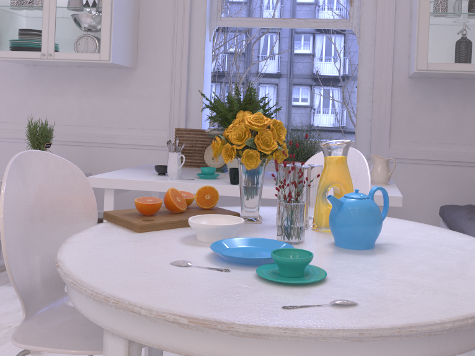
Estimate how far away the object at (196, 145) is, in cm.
334.8
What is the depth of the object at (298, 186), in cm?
144.1
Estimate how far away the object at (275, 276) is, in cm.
113.8
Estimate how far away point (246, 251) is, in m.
1.267
